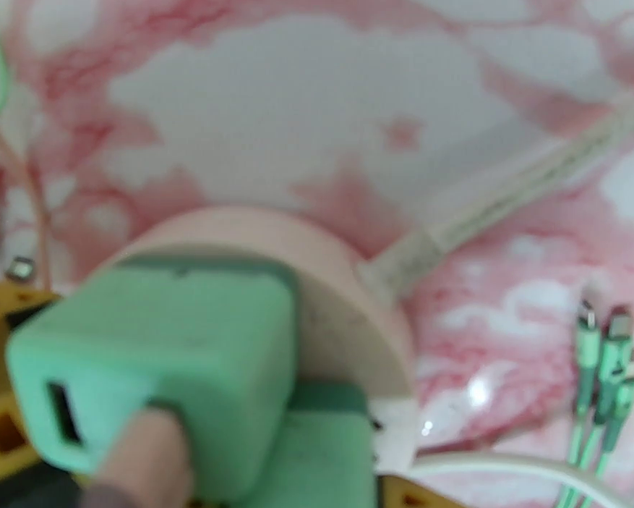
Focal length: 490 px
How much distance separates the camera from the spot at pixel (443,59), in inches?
4.3 in

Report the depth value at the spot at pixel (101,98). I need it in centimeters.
12.1 cm

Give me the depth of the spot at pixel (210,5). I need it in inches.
4.3 in

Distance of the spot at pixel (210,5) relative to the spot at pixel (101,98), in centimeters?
4.0 cm

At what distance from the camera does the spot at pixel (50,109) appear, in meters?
0.123 m

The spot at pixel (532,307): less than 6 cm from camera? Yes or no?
no

